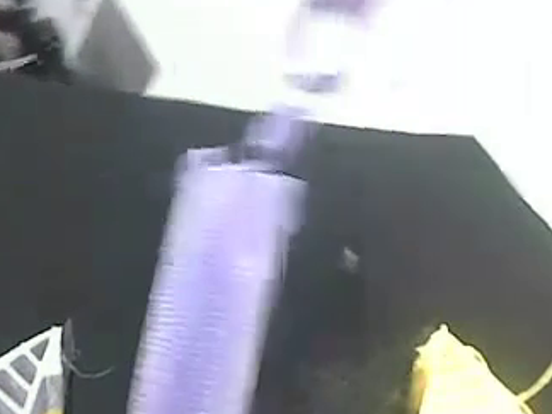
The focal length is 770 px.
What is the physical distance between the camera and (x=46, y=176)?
499mm

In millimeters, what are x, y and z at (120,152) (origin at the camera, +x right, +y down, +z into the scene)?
(-114, -40, 558)

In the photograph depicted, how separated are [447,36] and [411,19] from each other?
0.061 metres

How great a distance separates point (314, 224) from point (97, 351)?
0.238 m

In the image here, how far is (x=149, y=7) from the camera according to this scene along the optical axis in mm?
1512

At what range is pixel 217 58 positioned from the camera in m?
1.328

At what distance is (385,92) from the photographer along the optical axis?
3.293 feet

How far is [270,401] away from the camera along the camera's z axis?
17.40 inches

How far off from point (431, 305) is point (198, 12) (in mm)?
926

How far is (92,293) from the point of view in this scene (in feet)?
1.442

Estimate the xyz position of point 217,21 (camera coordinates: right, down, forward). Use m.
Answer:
(-0.101, -0.320, 1.332)

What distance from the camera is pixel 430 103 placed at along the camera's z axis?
956 millimetres

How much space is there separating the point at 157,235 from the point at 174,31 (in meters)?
0.998

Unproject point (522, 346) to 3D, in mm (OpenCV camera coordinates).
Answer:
(177, 102, 598)

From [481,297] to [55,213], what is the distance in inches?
13.27

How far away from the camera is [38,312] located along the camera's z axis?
409 millimetres

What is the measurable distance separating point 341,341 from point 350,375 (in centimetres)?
2.8

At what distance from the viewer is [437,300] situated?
0.596 meters
